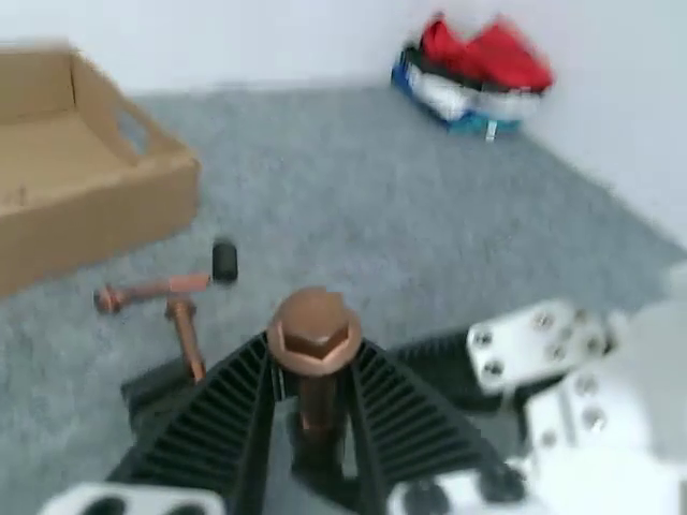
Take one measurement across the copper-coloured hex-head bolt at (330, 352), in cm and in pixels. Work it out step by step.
Real span: about 1.7 cm
Endpoints: (290, 370), (361, 339)
Span in pixels = sqrt((361 - 290)^2 + (370 - 339)^2) = 77 px
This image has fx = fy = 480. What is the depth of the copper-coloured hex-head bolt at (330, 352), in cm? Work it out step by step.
Depth = focal length * real span / span in pixels = 480 * 1.7 / 77 = 10.6 cm
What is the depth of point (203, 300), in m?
0.34
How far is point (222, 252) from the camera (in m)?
0.36
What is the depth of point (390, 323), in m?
0.38
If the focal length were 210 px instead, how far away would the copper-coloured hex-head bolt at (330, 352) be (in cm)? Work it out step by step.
Depth = focal length * real span / span in pixels = 210 * 1.7 / 77 = 4.6 cm
